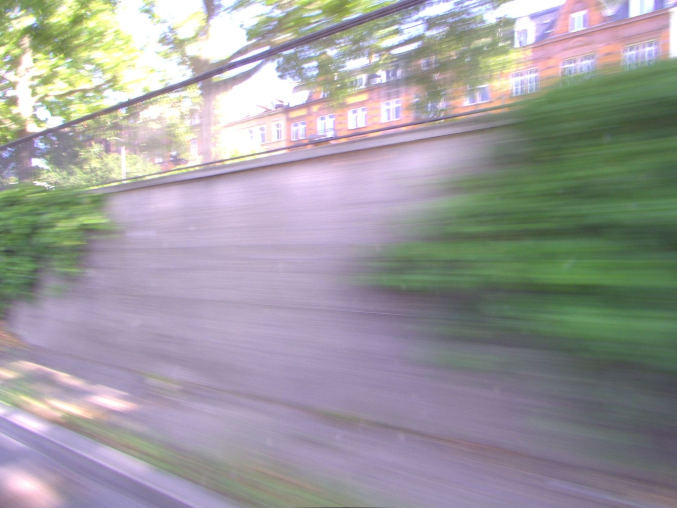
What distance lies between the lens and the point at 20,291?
6.40 m

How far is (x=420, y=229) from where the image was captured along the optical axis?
8.77 feet

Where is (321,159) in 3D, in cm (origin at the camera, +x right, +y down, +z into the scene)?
(-14, -75, 345)

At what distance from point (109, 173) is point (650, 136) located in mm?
5634

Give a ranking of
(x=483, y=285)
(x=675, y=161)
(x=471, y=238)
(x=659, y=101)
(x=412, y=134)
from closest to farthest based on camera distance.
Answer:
(x=675, y=161), (x=659, y=101), (x=471, y=238), (x=483, y=285), (x=412, y=134)

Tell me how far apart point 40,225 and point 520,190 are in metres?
6.08

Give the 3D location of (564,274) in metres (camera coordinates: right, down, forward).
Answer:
(1.19, 0.11, 2.17)

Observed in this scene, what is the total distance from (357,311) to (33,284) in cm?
538

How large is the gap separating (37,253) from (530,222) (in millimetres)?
6467

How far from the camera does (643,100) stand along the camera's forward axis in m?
2.08

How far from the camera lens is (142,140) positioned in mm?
4963

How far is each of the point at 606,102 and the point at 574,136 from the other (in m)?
0.25

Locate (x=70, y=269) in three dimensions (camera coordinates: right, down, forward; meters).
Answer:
(-3.47, 0.19, 5.42)

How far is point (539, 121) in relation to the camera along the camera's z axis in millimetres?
2275

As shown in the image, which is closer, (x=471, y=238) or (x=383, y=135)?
(x=471, y=238)

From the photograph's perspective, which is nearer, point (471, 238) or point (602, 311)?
point (602, 311)

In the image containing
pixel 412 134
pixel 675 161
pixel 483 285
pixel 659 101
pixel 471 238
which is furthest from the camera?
pixel 412 134

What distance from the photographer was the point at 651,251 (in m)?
1.92

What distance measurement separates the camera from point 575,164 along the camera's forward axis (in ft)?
7.50

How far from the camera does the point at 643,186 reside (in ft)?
6.82

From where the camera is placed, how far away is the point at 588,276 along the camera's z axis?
2.09 m

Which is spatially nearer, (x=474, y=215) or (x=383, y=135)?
(x=474, y=215)

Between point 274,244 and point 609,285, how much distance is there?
8.48 feet
